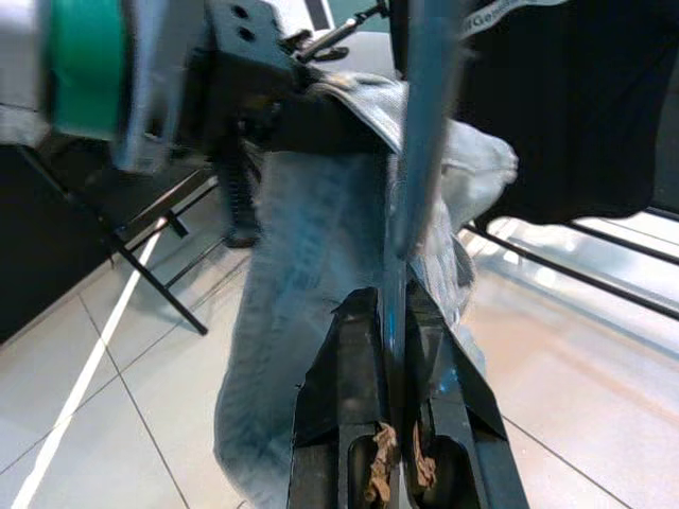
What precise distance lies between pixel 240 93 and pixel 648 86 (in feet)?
1.981

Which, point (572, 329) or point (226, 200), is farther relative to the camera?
point (572, 329)

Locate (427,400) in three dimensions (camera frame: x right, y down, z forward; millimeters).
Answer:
(13, 23, 64)

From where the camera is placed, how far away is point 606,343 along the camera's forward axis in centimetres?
79.4

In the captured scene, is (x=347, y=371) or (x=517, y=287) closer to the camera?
(x=347, y=371)

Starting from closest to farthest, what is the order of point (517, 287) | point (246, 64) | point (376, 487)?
point (376, 487), point (246, 64), point (517, 287)

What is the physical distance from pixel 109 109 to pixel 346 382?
0.413ft

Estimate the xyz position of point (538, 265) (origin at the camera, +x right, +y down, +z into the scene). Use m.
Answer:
(0.436, 0.037, 0.940)

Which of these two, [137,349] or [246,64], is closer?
[246,64]

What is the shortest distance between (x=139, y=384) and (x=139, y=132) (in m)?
1.124

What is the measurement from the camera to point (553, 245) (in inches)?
37.95

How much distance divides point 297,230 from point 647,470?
75.3cm

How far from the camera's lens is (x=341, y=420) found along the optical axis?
62 mm

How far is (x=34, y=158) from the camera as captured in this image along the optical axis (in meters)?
0.831

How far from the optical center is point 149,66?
0.133 metres

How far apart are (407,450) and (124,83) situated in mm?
137

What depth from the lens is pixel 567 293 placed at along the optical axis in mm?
881

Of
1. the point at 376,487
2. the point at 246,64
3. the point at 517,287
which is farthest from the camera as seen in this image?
the point at 517,287

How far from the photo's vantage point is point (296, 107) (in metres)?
0.167

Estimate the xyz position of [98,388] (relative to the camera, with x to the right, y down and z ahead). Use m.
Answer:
(-0.657, 0.380, 1.152)

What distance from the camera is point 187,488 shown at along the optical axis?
2.824 feet

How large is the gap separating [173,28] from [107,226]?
39.14 inches

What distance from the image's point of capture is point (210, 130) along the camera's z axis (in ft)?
0.516
